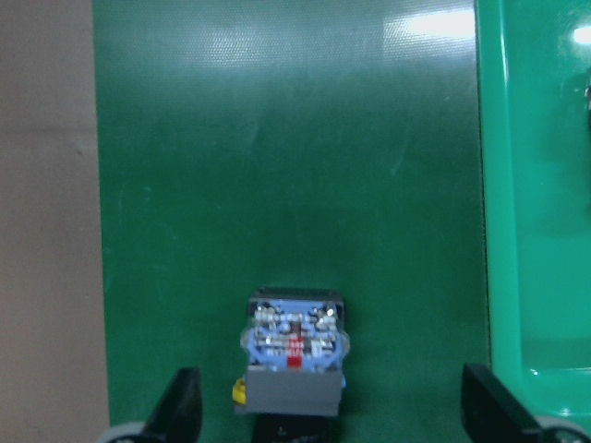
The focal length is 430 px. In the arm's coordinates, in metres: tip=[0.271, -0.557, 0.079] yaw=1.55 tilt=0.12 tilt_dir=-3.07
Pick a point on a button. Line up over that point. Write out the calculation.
Button: pixel (291, 355)
Spot straight below the gripper: (329, 379)
Offset right in the image ≈ -0.013 m
Offset up in the image ≈ 0.015 m
Image right, in the arm's axes = (cos(yaw), sin(yaw)) = (cos(1.55), sin(1.55)) = (0.021, 1.000)
Image up, in the arm's axes = (-sin(yaw), cos(yaw)) = (-1.000, 0.021)
Move = offset right × image right + offset up × image up = -0.013 × (0.021, 1.000) + 0.015 × (-1.000, 0.021) = (-0.015, -0.013) m
Goal = tip + move = (0.271, -0.557) + (-0.015, -0.013) = (0.256, -0.570) m
Distance to move = √((-0.015)² + (-0.013)²) = 0.01985 m
Lined up to begin with (within 0.02 m)? 0.01985 < 0.02, so yes
